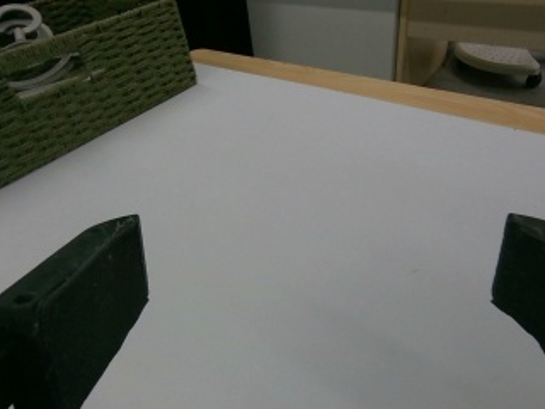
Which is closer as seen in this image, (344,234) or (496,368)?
(496,368)

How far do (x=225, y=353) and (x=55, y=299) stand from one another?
0.609 ft

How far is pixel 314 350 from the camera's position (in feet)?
0.736

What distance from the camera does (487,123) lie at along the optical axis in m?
0.380

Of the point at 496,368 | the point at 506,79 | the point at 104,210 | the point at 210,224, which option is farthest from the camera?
the point at 506,79

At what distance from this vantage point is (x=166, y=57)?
50.6cm

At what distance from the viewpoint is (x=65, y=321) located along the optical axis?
64 millimetres

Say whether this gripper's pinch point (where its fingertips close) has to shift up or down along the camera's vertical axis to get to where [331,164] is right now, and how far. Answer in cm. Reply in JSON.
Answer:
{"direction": "up", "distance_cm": 4.8}

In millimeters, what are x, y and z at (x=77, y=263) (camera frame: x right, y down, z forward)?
(-37, 11, 70)

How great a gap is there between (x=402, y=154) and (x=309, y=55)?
4.700 ft

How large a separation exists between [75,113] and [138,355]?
32.6 centimetres

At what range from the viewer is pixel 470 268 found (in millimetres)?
251

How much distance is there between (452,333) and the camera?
0.719 feet

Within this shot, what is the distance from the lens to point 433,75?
1.767 meters

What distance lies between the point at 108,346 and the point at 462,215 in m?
0.282

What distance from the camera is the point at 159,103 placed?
521 mm

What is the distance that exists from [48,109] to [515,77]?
6.224 ft

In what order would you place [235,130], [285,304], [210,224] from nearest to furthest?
1. [285,304]
2. [210,224]
3. [235,130]

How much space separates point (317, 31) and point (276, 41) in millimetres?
227

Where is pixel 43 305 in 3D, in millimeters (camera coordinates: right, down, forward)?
(-36, 16, 60)

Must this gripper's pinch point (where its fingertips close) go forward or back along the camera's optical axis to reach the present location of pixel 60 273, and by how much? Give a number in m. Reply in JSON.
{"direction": "back", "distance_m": 0.045}

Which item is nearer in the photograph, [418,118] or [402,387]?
[402,387]

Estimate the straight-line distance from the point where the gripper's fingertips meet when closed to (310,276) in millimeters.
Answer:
161

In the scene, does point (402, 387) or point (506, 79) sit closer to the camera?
point (402, 387)

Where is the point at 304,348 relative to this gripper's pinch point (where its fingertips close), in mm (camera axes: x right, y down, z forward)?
(7, 80, 114)

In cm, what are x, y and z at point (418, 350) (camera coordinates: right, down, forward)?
(8.6, 8.6, 21.5)

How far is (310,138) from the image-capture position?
403 mm
